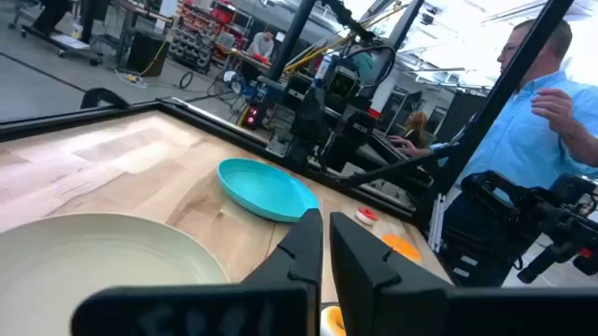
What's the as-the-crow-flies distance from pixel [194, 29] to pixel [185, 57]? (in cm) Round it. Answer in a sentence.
Measured point to point, pixel [194, 29] and pixel [185, 57] are 36 cm apart.
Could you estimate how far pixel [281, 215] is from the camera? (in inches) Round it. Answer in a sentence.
Pixel [281, 215] lies at roughly 16 in from the camera.
